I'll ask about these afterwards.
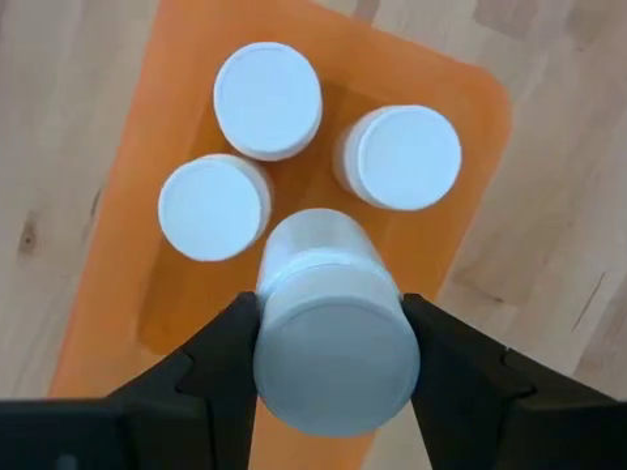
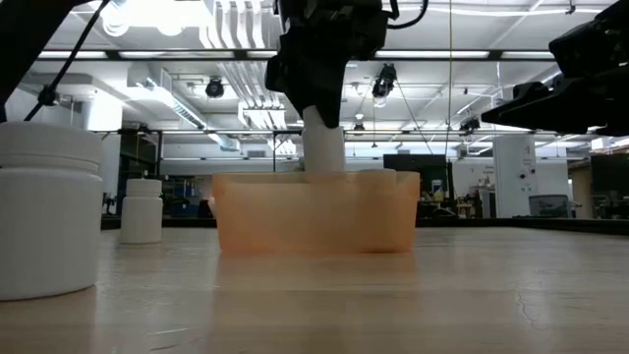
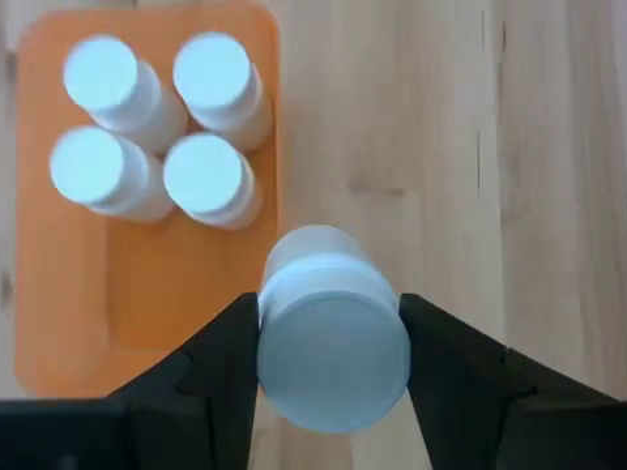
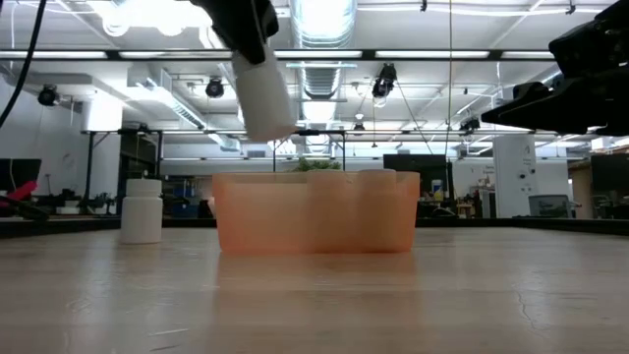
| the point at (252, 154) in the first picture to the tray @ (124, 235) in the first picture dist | 10.9 centimeters |
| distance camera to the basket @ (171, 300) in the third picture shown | 27.7 centimeters |
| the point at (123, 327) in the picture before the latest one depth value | 27.5 centimeters |
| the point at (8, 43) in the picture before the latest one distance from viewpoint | 29.0 centimeters |
